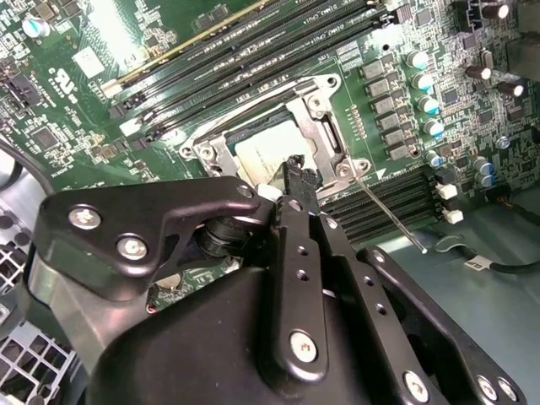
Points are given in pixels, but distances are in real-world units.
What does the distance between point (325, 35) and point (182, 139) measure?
0.099 meters

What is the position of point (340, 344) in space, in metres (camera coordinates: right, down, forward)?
(0.017, 0.033, 0.077)

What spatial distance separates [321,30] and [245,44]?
39 mm

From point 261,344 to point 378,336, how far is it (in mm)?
27

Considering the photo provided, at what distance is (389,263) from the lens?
0.375 feet

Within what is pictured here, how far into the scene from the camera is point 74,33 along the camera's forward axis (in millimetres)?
172

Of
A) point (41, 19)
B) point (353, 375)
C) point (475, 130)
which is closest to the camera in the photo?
point (353, 375)

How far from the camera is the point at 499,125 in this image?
7.71 inches

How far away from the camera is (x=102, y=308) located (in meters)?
0.068

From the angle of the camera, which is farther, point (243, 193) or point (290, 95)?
point (290, 95)

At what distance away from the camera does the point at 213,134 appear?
0.195m

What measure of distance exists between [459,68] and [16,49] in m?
0.239

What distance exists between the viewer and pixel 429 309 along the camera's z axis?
0.327ft

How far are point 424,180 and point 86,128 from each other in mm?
209

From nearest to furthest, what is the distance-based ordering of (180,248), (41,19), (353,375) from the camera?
(353,375) → (180,248) → (41,19)

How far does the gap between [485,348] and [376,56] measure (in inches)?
6.16

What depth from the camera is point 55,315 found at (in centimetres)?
7.2

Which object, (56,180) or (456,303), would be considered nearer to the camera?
(456,303)

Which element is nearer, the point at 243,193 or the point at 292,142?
the point at 243,193

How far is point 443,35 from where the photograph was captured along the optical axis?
0.173 m

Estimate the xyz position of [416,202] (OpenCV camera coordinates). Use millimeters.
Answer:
(97, 1, 218)

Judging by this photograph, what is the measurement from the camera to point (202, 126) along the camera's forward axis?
0.642 feet

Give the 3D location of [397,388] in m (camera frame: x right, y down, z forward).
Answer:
(0.025, 0.036, 0.063)
